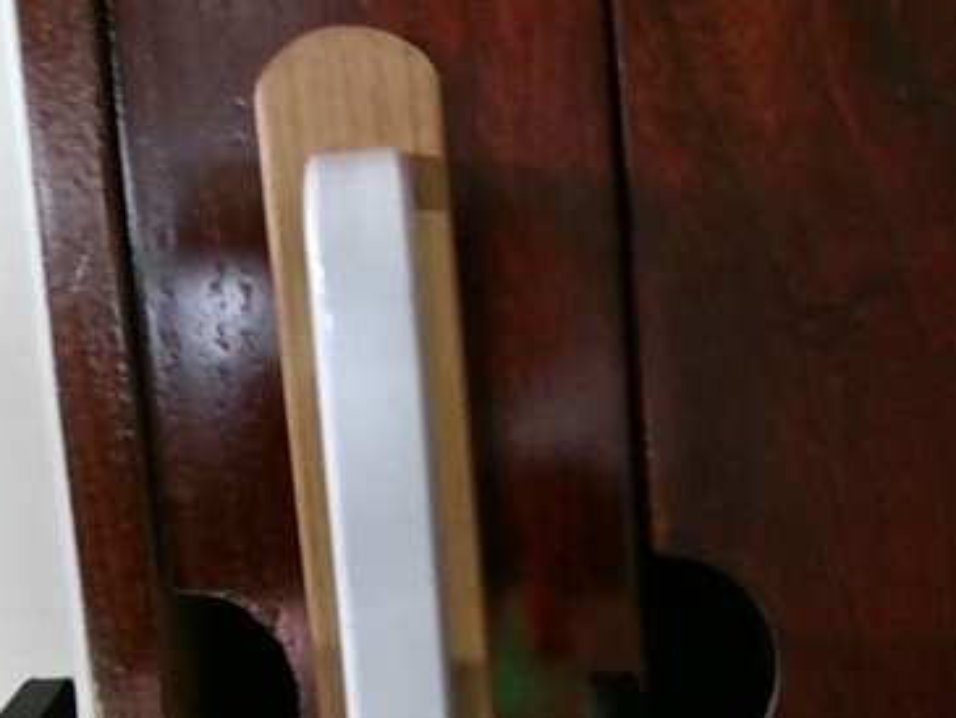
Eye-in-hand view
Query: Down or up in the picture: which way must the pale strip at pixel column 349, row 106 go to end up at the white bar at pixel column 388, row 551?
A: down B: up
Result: A
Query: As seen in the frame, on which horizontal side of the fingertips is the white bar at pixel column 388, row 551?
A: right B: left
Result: A
